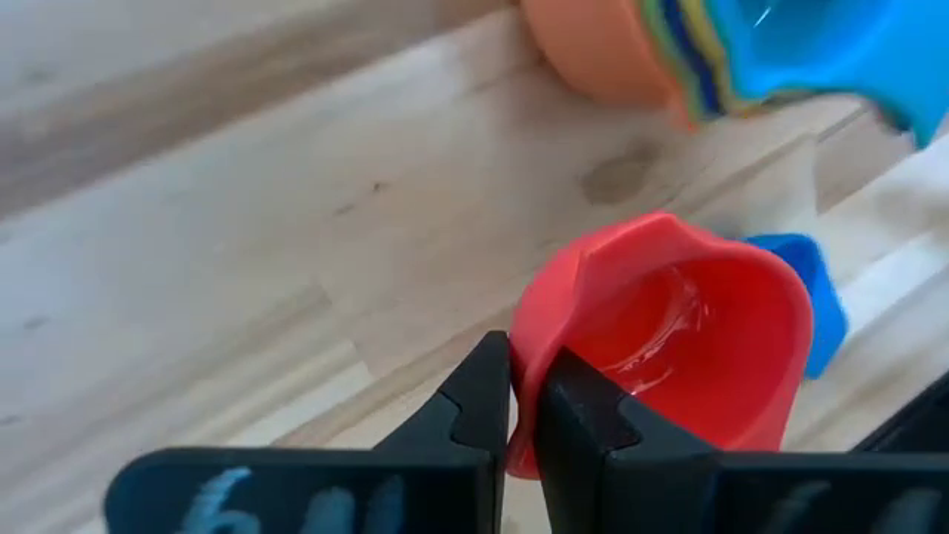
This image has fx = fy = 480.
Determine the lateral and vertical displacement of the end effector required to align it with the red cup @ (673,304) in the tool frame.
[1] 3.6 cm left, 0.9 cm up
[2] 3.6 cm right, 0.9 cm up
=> 2
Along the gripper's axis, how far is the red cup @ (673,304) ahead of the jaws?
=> 0.8 cm.
